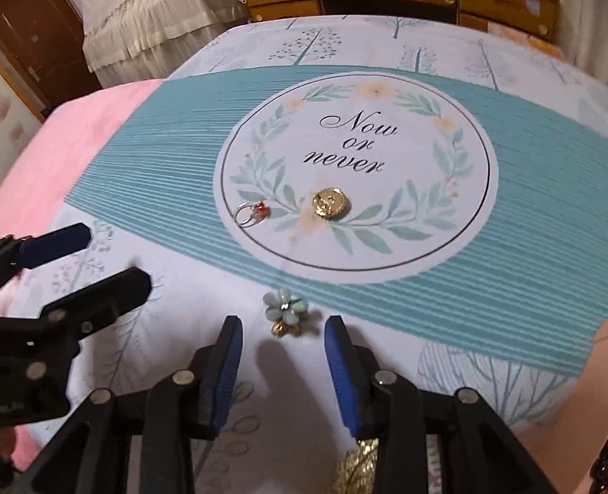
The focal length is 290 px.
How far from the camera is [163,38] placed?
101.5 cm

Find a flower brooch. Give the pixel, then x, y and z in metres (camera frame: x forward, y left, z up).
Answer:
(285,312), at (0.132, 0.009, -0.031)

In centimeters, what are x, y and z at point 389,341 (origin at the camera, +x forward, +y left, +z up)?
(12.2, -4.0, -4.4)

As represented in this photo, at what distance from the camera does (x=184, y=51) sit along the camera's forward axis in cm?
107.0

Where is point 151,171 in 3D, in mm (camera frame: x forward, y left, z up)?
(227, 139, 70)

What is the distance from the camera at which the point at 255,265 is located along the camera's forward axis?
156 millimetres

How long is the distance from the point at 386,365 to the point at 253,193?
13.1cm

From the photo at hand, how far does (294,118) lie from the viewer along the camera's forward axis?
0.694 feet

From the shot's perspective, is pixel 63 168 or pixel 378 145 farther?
pixel 63 168

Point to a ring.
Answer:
[248,213]

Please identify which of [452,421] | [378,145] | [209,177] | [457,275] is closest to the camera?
[452,421]

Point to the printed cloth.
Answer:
(560, 172)

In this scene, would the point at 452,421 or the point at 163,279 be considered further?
the point at 163,279

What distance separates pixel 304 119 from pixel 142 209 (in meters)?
0.150

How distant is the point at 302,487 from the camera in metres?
0.096

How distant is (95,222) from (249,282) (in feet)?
0.610

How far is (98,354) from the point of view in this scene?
150mm

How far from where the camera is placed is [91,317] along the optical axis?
0.083 metres

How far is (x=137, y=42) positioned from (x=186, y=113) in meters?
1.515

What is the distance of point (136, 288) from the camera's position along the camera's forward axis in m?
0.109
